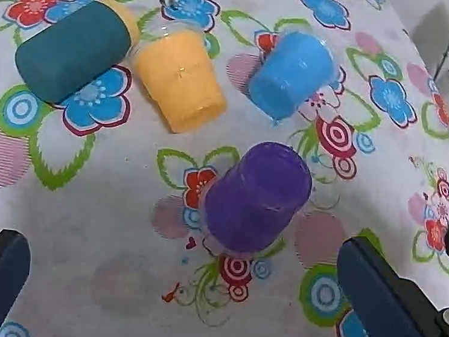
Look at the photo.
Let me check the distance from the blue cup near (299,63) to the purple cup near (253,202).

0.167 m

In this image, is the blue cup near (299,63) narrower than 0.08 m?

Yes.

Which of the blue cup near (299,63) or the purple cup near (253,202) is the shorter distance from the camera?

The purple cup is closest.

